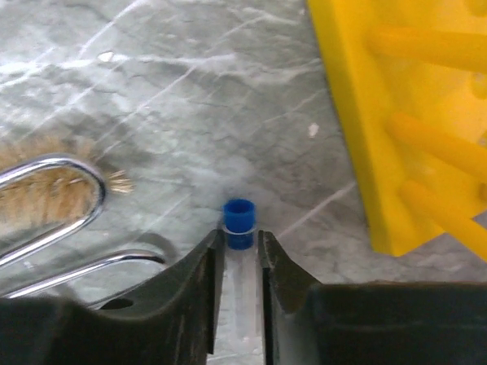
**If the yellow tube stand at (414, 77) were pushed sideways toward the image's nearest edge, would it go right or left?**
Right.

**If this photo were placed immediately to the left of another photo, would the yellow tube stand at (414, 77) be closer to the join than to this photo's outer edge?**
Yes.

